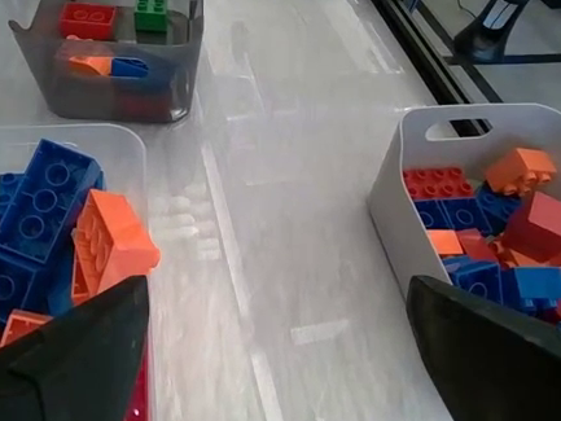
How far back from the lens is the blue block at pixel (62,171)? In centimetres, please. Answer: Roughly 24.0 cm.
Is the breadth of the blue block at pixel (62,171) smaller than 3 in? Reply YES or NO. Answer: YES.
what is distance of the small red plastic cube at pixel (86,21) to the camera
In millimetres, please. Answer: 417 mm, roughly.
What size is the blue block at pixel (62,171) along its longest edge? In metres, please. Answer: I'd guess 0.065 m.
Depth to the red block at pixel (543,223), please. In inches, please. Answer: It's 10.7 in away.
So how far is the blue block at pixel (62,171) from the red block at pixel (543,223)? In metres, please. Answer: My estimate is 0.302 m.
